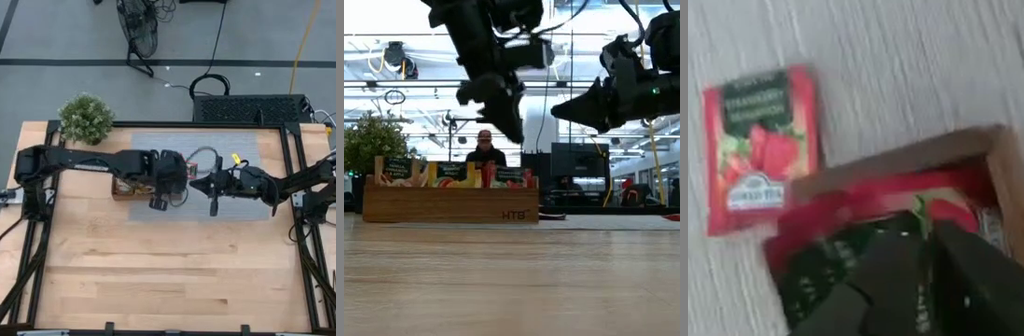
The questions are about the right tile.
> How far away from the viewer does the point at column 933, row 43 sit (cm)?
21.5 cm
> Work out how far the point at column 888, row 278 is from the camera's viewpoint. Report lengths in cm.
7.6 cm
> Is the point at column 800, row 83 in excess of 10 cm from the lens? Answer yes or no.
Yes
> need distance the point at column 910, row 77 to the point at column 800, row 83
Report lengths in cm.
5.3 cm
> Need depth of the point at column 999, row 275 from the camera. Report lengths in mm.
76 mm
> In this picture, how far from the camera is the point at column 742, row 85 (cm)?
25.2 cm
